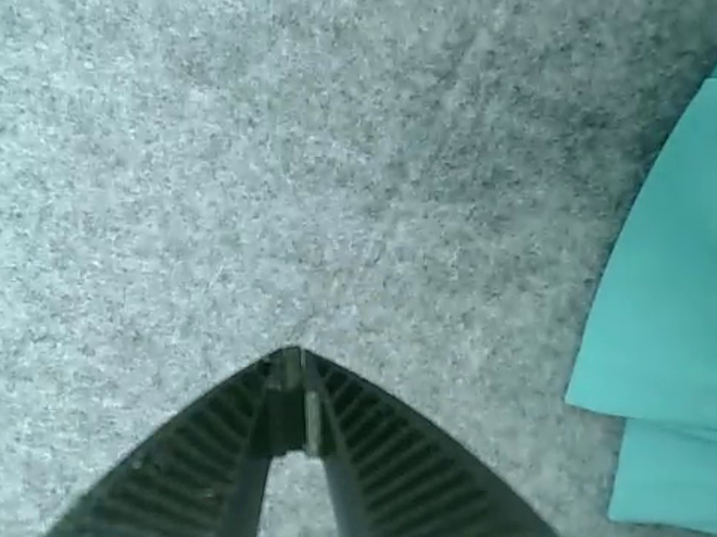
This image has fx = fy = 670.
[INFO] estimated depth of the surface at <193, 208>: 19.9 centimetres
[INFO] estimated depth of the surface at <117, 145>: 19.4 centimetres
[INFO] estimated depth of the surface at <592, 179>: 19.7 centimetres
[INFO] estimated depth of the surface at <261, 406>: 11.4 centimetres
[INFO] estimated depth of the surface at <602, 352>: 21.2 centimetres
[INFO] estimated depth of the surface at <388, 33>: 18.5 centimetres
